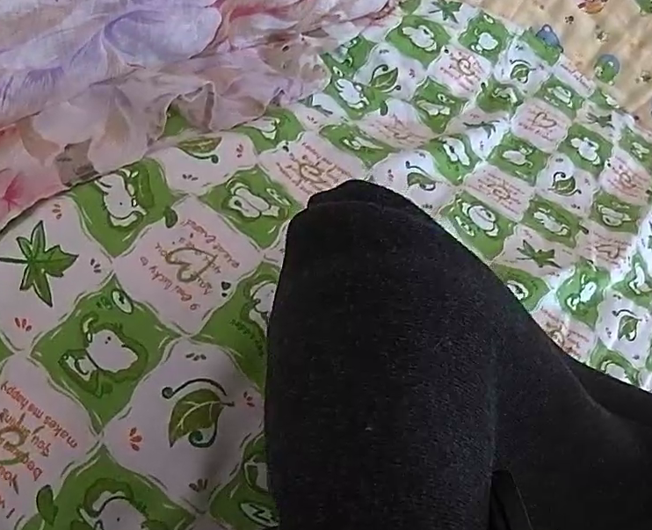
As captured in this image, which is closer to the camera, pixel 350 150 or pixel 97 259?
pixel 97 259

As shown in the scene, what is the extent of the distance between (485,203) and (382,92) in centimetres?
10.9

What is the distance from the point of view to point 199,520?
0.465ft

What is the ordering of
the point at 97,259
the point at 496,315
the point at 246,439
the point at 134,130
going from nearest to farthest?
the point at 496,315 → the point at 246,439 → the point at 97,259 → the point at 134,130

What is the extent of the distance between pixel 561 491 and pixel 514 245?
0.632 ft

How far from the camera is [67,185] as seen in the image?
0.193 meters

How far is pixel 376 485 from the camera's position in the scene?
87 mm

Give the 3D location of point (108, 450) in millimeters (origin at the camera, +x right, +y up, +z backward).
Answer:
(-66, -52, -145)

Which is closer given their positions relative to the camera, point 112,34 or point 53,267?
point 53,267

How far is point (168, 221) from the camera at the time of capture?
208mm

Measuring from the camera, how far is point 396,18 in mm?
370

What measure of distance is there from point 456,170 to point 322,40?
123mm

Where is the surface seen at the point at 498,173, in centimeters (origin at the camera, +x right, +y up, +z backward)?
(11.2, 6.3, -34.3)

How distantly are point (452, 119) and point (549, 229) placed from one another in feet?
0.335

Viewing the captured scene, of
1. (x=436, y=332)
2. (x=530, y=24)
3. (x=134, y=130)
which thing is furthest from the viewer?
(x=530, y=24)

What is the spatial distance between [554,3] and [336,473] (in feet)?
1.428

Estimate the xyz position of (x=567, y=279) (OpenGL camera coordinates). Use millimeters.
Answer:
(130, -6, -273)

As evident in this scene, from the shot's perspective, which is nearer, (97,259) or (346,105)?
(97,259)

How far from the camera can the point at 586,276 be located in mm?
282

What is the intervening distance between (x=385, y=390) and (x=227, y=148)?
180mm

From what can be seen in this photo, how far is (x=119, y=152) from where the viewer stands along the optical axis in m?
0.215

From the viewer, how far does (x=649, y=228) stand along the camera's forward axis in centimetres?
33.6

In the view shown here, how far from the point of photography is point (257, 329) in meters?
0.193
